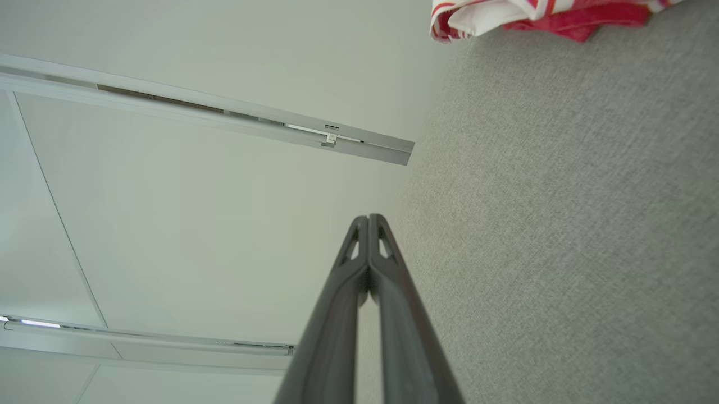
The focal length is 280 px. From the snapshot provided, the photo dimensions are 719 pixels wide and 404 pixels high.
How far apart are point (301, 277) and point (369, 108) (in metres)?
0.65

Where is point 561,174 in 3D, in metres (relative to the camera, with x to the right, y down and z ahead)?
(0.118, -0.017, 0.162)

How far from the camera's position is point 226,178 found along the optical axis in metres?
0.77

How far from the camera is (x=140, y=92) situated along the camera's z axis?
2.062 ft

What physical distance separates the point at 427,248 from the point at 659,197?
20.3 centimetres

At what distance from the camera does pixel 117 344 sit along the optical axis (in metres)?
1.17

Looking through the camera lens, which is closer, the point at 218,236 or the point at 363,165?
the point at 363,165

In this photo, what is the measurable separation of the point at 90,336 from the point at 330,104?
1.44 m

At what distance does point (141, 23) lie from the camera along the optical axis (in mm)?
551

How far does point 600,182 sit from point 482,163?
3.95 inches

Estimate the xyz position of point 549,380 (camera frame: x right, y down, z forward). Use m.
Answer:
(0.103, 0.098, 0.151)

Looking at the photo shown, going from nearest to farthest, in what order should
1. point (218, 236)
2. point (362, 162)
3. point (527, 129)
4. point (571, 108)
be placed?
point (571, 108), point (527, 129), point (362, 162), point (218, 236)

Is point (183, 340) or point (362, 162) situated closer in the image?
point (362, 162)

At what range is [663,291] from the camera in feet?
0.36

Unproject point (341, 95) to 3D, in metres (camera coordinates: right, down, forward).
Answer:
(-0.050, -0.259, 0.661)

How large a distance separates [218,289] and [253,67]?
0.80 meters

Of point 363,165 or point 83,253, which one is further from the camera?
point 83,253

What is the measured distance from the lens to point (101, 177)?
2.427ft

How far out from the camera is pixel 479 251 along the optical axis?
22.0 centimetres

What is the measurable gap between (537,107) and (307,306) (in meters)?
1.09

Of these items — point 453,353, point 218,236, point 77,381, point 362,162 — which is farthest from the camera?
point 77,381

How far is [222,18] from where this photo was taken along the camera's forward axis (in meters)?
0.56

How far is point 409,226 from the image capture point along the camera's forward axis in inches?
14.33
